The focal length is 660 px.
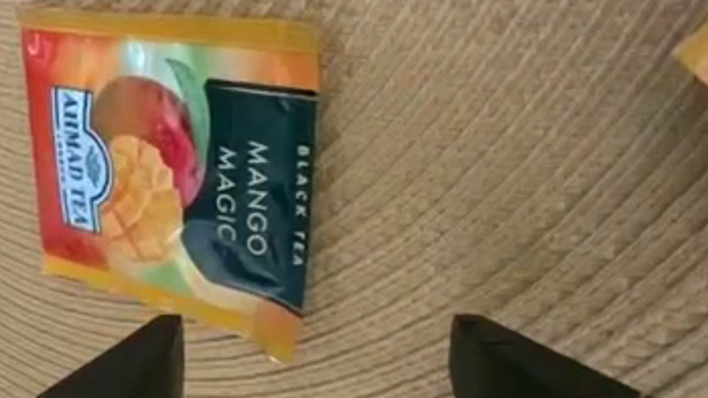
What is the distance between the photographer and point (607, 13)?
0.103 meters

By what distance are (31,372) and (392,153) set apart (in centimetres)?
13.6

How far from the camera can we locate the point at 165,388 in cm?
8.7

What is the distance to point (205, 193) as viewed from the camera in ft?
0.437

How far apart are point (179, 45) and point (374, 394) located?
0.081 meters

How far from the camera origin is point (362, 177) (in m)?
0.125

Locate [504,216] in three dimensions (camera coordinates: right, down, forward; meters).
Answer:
(0.025, 0.003, 0.116)

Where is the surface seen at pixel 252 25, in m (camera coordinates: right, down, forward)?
(-0.019, -0.032, 0.122)

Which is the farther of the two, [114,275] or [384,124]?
[114,275]

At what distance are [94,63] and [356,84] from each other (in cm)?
5.8

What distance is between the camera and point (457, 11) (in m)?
0.111

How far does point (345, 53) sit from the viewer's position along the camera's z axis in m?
0.120

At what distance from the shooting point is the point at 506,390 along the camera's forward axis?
0.298ft

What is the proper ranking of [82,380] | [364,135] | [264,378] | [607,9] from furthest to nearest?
1. [264,378]
2. [364,135]
3. [607,9]
4. [82,380]

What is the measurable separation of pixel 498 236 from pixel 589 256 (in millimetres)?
15

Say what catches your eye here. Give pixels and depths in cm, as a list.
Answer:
- woven round mat (475, 102): 11.3 cm
- orange mango sachet (173, 163): 13.4 cm

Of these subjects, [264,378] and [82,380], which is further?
[264,378]

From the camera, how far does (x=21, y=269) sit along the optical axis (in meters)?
0.175
